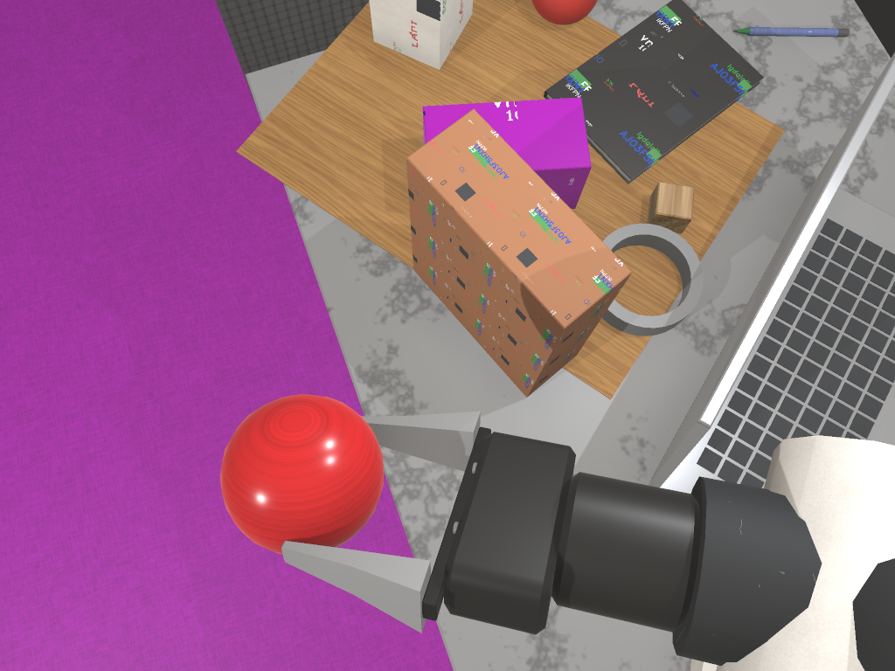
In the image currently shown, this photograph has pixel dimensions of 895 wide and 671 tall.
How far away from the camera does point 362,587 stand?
313mm

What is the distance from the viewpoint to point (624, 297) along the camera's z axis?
0.685m

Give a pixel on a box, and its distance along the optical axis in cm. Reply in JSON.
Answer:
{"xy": [506, 252], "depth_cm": 48.1}

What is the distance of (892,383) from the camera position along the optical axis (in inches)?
25.78

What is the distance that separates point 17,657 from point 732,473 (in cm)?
112.0

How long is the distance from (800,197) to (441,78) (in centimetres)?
35.8

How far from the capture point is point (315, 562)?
1.039 ft

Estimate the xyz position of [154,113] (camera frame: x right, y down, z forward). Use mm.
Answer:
(-558, -423, 1461)

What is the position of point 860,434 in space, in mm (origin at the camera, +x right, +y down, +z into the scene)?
(345, 83, 641)

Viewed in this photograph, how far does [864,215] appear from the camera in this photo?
0.701 meters

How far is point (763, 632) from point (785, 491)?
0.057 meters

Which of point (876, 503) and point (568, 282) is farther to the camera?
point (568, 282)

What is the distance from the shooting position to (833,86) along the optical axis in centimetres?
75.4

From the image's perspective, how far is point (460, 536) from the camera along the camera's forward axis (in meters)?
0.311

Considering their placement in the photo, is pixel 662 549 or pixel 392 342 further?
pixel 392 342

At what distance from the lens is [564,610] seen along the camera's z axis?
1.997ft

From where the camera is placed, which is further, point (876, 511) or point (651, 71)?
point (651, 71)

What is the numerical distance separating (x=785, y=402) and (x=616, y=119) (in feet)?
0.984

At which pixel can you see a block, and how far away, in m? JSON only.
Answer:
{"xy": [671, 206], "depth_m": 0.676}
